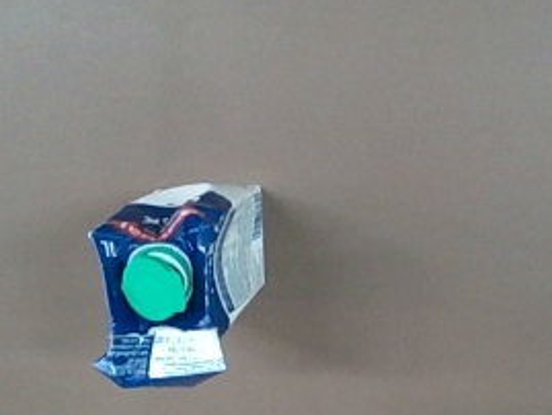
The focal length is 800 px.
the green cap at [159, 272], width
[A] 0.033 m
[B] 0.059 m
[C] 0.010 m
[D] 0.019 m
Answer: [A]
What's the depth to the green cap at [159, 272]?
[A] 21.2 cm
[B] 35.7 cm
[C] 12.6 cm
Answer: [B]
